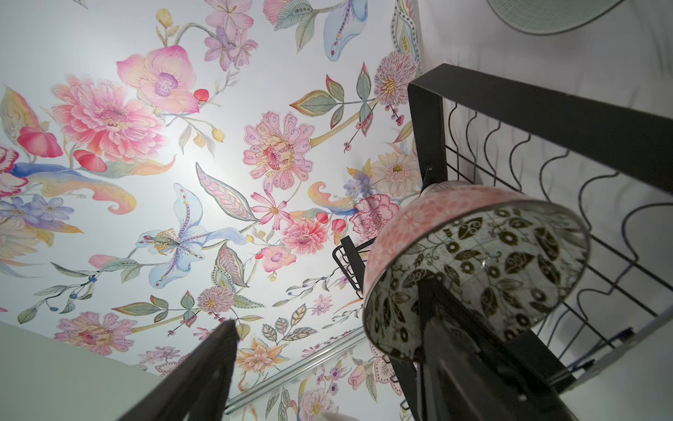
the spot at pixel (345, 119) camera depth:
46.0 cm
the spot at pixel (548, 240) camera depth:
12.7 cm
the spot at pixel (51, 199) camera depth:
38.9 cm
the spot at pixel (111, 34) camera depth:
30.6 cm
the spot at pixel (424, 214) camera depth:
10.6 cm
